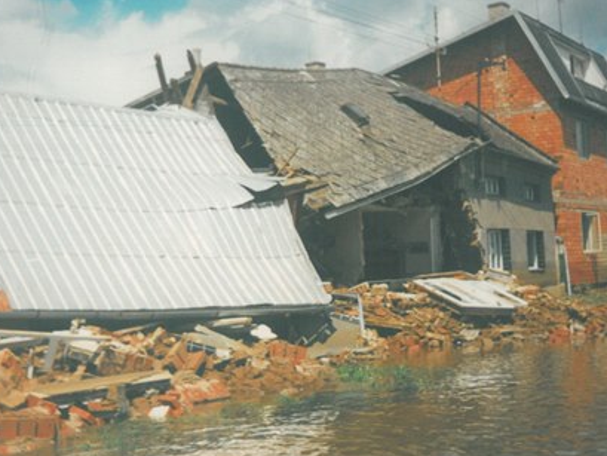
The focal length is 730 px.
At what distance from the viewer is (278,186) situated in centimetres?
1507

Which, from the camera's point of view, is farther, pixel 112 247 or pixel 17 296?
pixel 112 247

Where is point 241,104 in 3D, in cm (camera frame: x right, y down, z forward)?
(-161, -318, 1868)

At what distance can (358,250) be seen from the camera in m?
18.1

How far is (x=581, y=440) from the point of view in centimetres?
708

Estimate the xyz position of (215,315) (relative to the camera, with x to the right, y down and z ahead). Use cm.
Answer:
(-142, 142, 1179)

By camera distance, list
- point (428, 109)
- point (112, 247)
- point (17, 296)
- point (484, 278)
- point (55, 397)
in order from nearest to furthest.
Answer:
point (55, 397) → point (17, 296) → point (112, 247) → point (484, 278) → point (428, 109)

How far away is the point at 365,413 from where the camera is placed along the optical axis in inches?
338

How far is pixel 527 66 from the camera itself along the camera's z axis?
27481mm

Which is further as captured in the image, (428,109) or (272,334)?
(428,109)

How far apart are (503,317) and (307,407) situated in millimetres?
9669

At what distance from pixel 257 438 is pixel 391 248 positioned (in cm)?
1458

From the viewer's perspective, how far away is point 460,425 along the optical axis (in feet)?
25.8

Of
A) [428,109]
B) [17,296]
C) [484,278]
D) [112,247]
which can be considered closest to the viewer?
[17,296]

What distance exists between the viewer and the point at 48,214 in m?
11.4

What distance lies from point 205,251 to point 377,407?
5048 mm

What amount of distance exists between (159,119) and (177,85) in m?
3.01

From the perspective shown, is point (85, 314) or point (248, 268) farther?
point (248, 268)

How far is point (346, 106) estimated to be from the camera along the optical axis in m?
21.7

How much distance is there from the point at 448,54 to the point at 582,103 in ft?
18.7

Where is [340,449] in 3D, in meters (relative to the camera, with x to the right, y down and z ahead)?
(0.35, 2.10, 6.98)

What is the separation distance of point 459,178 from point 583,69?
1329 centimetres

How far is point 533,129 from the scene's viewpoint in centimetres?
2755
